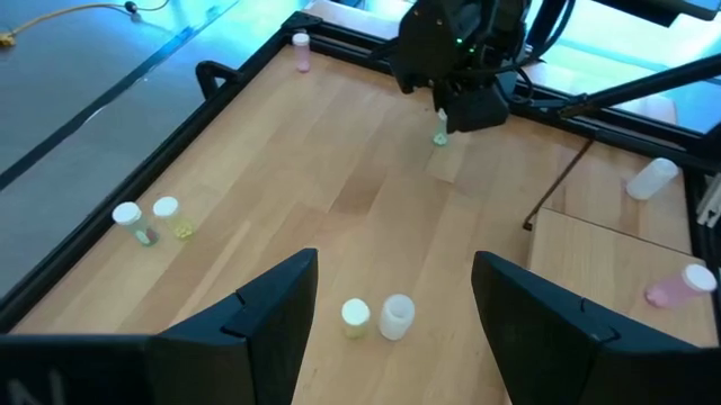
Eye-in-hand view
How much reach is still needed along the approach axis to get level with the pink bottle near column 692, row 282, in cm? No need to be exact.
The pink bottle near column 692, row 282 is 21 centimetres ahead.

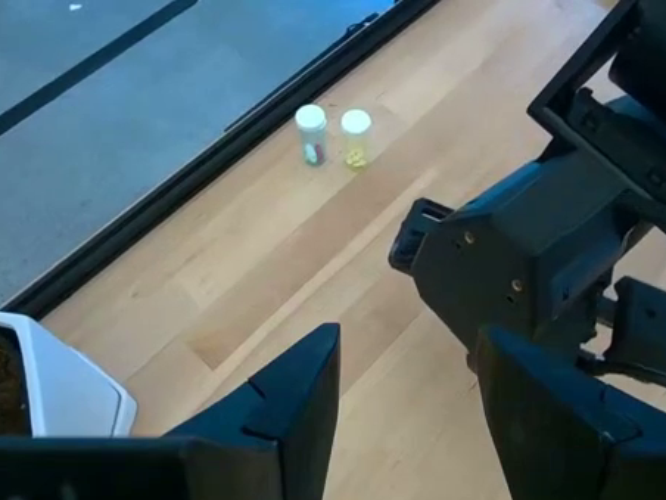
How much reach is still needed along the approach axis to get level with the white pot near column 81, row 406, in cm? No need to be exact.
The white pot near column 81, row 406 is 16 centimetres ahead.

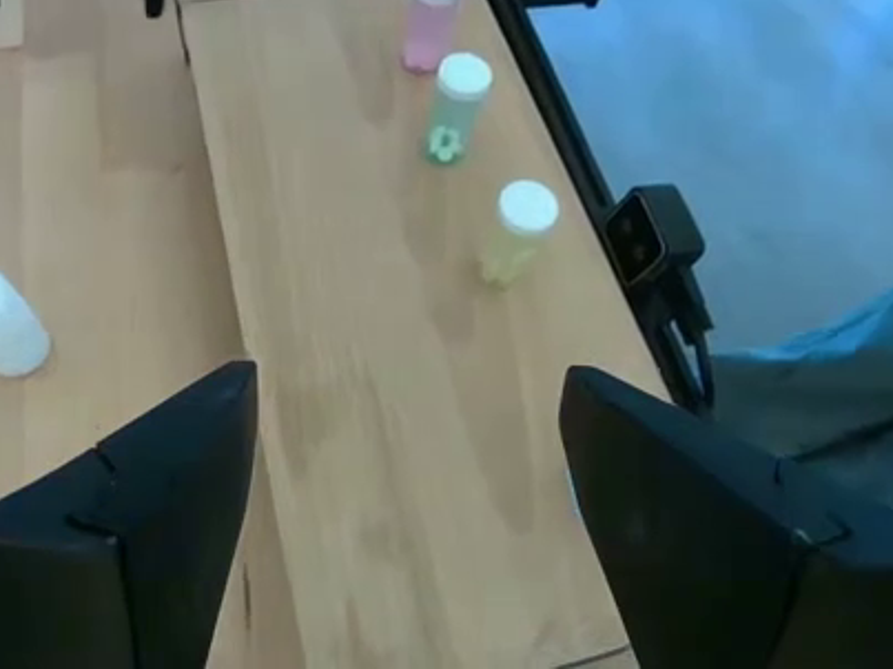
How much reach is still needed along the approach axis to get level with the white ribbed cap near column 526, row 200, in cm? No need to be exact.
The white ribbed cap near column 526, row 200 is 22 centimetres ahead.

